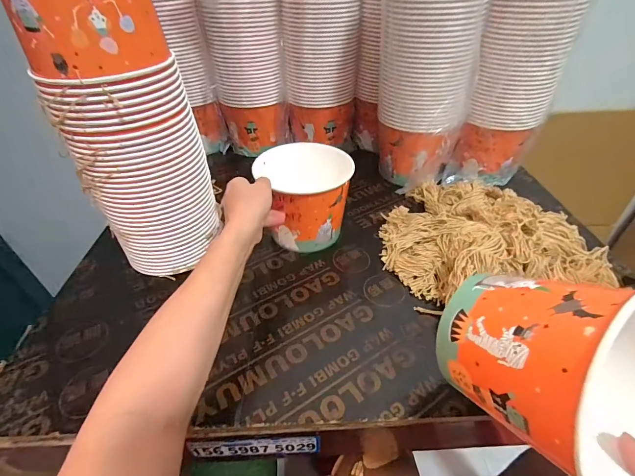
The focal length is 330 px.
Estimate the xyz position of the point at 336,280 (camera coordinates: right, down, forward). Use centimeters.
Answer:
(3.1, 6.8, 52.7)

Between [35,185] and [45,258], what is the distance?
319 millimetres

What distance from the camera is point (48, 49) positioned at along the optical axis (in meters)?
0.337

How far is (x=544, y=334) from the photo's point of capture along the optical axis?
24.4 centimetres

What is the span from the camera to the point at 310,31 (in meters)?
0.661

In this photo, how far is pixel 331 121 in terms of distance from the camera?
2.579 feet

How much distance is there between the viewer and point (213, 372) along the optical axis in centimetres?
41.1

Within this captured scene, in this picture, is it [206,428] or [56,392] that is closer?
[206,428]

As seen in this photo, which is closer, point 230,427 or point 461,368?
point 461,368

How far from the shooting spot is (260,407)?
1.251ft

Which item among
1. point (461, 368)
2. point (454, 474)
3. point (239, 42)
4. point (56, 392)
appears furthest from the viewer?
point (454, 474)

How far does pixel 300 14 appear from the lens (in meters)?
0.642

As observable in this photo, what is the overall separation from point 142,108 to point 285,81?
42.1cm

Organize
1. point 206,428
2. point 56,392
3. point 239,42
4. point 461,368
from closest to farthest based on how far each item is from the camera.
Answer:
point 461,368 → point 206,428 → point 56,392 → point 239,42

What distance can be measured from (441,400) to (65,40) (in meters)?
0.557

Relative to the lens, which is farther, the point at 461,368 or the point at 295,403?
the point at 295,403

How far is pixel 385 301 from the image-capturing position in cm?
49.5

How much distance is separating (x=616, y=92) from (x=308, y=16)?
53.75 inches

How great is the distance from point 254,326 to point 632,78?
162.9 cm

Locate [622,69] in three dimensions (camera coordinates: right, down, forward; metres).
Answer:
(1.143, -0.632, 1.230)

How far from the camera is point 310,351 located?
1.426ft

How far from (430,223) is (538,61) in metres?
0.316

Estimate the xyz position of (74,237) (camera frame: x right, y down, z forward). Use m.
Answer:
(-1.085, -0.003, 1.465)
